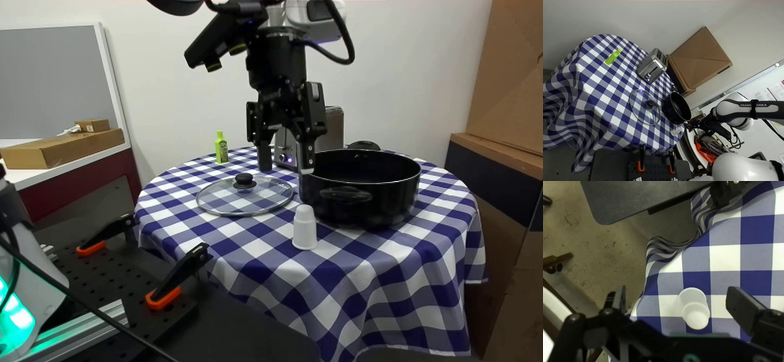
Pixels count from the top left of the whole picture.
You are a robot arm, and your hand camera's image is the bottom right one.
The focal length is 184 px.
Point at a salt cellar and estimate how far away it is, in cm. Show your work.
Pixel: (695, 314)
Endpoints: (679, 313), (707, 305)
Apparent size = √((707 - 679)² + (313 - 305)²) = 29 px
Physical size ≈ 4.4 cm
Distance from the camera = focal length × physical size / apparent size = 184 × 4.4 / 29 = 27.9 cm
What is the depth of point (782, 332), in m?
0.091
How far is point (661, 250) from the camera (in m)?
0.516
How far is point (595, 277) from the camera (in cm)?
144.1
